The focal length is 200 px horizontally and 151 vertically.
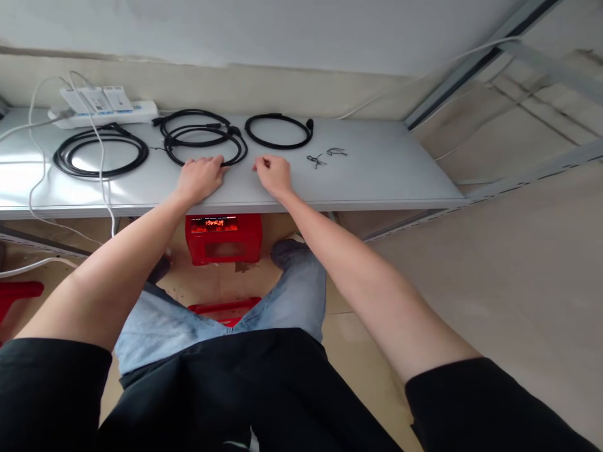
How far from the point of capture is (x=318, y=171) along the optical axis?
0.495 meters

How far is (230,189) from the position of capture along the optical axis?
40.1 cm

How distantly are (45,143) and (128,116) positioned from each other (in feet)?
0.635

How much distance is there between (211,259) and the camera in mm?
867

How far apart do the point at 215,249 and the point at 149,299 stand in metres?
0.556

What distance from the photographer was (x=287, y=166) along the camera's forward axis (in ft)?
1.279

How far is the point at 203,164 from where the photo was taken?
34.4 cm

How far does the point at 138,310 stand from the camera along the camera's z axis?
396 mm

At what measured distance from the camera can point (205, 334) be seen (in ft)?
1.427

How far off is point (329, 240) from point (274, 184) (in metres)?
0.174

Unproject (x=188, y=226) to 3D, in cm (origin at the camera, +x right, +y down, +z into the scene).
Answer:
(-37.9, 0.4, 61.0)

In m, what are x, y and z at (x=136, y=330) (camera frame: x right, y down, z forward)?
(-0.357, 0.309, 0.366)

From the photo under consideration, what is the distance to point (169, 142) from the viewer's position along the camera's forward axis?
0.382 metres

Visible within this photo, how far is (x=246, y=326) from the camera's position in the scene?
0.494m

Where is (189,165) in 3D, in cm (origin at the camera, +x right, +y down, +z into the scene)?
(-21.6, -15.8, 34.9)
